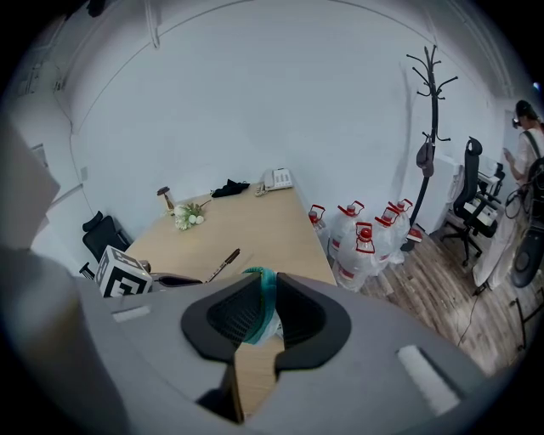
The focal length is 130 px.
What distance is the white wall near x=255, y=101 from the camera at?
[A] 1129 millimetres
[B] 631 millimetres
[C] 197 millimetres
[D] 353 millimetres
B
Judging from the image, how far is point x=318, y=194 from the white wall near x=255, y=101?
[A] 768 millimetres
[B] 530 millimetres
A
Depth of point x=320, y=245 from the viewer?
[A] 345 millimetres
[B] 519 millimetres
A
What's the length of the vector from point x=231, y=127 to point x=258, y=96?
[A] 257 millimetres
[B] 407 millimetres
A
How far into the scene is point x=333, y=115, counting from the camera?
[A] 666 millimetres
[B] 979 millimetres
A
Which one is deeper in the image, point x=265, y=136 or point x=318, y=194?
[A] point x=318, y=194
[B] point x=265, y=136
A
